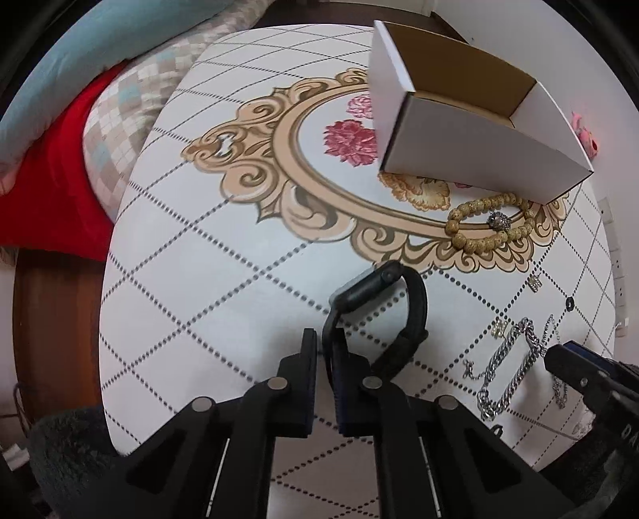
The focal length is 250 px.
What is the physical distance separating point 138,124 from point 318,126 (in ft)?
0.689

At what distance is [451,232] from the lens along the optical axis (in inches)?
5.64

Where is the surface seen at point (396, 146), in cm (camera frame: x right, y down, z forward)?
(4.5, -7.4, 12.8)

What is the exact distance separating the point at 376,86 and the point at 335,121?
4.5cm

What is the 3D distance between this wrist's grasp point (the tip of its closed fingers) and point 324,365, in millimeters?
18

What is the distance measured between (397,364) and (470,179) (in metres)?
0.139

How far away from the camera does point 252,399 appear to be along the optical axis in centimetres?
6.4

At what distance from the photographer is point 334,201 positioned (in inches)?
5.94

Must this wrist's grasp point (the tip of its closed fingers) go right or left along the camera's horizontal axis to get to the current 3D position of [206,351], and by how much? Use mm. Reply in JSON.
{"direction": "left", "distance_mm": 69}

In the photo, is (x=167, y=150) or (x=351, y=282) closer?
(x=351, y=282)

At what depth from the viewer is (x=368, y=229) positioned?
0.147 meters

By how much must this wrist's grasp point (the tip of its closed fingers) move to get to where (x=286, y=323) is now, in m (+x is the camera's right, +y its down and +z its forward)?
(-0.019, -0.005, 0.005)

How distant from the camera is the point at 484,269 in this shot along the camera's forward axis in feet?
0.467

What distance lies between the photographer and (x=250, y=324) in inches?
5.31

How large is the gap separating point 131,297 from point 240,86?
0.212 meters

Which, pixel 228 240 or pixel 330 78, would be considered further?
pixel 330 78

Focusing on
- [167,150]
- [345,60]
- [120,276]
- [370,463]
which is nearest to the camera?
[370,463]

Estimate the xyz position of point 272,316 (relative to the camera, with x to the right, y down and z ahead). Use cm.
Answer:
(-2.8, 2.6, 13.6)

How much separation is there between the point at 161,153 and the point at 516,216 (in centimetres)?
30.5

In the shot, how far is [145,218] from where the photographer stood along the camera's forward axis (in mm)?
149

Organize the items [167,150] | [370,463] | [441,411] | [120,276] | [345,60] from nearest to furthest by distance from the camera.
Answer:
[441,411]
[370,463]
[120,276]
[167,150]
[345,60]

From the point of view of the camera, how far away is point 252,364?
0.130 meters

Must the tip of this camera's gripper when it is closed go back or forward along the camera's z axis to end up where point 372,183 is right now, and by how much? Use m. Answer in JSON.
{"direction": "forward", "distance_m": 0.023}

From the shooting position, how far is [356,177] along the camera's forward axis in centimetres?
15.5

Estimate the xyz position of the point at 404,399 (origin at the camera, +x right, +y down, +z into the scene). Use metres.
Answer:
(0.026, 0.039, 0.065)

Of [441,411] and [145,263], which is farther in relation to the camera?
[145,263]

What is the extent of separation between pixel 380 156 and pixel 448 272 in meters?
0.088
